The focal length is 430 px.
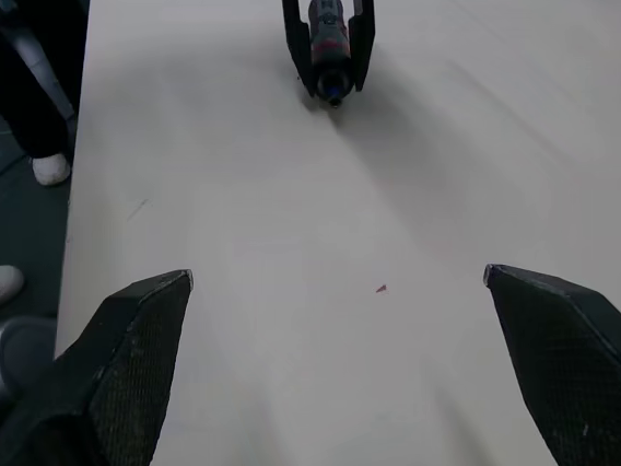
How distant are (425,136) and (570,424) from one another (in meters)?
0.267

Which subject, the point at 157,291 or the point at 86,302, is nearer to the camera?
the point at 157,291

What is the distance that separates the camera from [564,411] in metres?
0.073

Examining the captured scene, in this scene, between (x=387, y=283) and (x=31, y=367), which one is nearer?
(x=387, y=283)

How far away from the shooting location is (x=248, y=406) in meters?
0.184

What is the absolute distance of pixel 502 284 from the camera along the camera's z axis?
0.097m

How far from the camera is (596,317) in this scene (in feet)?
0.231

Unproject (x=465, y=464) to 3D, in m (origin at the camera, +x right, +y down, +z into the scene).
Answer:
(0.061, 0.091, 0.169)

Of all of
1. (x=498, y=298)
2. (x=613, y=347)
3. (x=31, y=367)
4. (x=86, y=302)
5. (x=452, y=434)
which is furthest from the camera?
(x=31, y=367)

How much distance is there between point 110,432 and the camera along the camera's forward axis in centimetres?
5.9

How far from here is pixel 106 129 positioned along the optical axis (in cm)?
31.2

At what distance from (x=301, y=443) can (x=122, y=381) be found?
5.14 inches

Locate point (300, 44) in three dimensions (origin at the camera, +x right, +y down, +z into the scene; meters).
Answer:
(-0.007, -0.128, 0.296)

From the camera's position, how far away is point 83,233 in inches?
9.88

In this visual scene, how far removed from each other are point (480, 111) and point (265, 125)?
0.166 meters

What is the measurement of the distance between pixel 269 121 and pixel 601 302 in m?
0.274

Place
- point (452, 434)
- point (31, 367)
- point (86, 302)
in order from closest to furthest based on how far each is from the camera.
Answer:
point (452, 434)
point (86, 302)
point (31, 367)

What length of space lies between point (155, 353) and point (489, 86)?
36.2cm

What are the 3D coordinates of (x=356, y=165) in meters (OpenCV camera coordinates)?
(0.031, -0.045, 0.292)

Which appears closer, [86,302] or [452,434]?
[452,434]

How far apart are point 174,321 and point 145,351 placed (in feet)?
0.052

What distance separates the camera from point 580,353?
70mm

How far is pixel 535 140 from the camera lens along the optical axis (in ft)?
1.038
